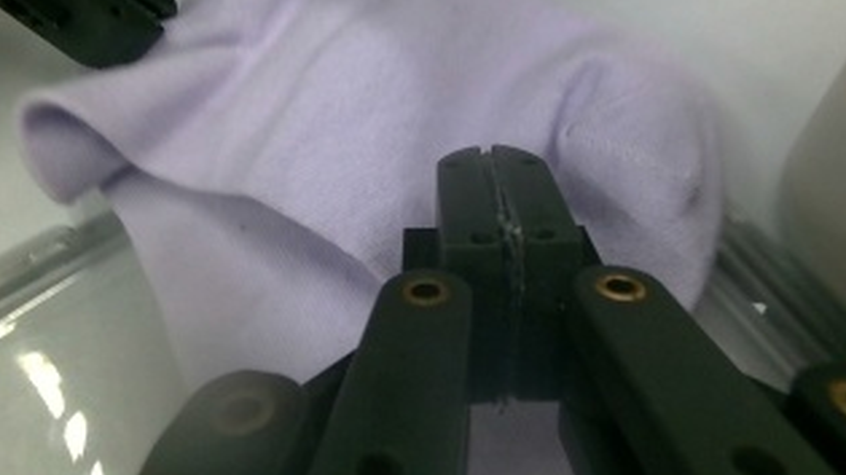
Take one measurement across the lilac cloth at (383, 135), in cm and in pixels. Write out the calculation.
Physical size ≈ 12.9 cm
Opposite edges: (60, 200), (682, 76)
Size in pixels = √((682 − 60)² + (200 − 76)²) = 634 px
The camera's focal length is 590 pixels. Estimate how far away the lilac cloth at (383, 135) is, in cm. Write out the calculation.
Depth = focal length × physical size ÷ size in pixels = 590 × 12.9 ÷ 634 = 12.0 cm
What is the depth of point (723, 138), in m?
0.13
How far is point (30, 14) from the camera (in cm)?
13.9
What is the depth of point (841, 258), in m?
0.10
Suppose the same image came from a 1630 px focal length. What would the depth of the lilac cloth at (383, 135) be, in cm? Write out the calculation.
Depth = focal length × physical size ÷ size in pixels = 1630 × 12.9 ÷ 634 = 33.2 cm
